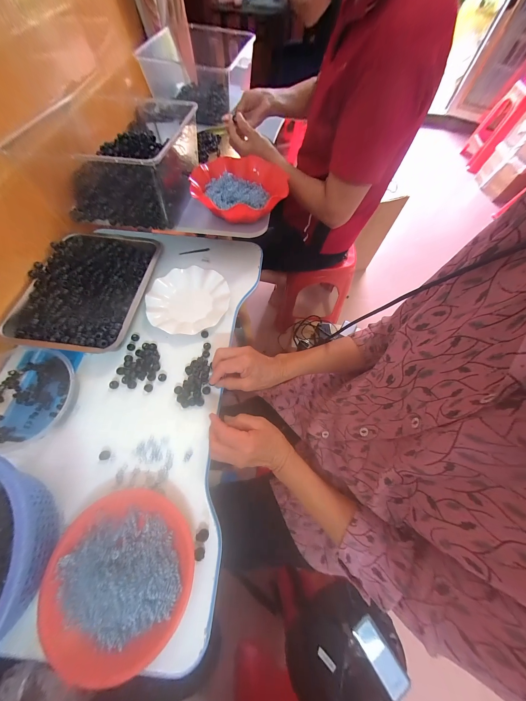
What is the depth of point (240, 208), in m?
0.512
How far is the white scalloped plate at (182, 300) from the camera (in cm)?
51.4
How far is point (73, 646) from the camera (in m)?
0.292
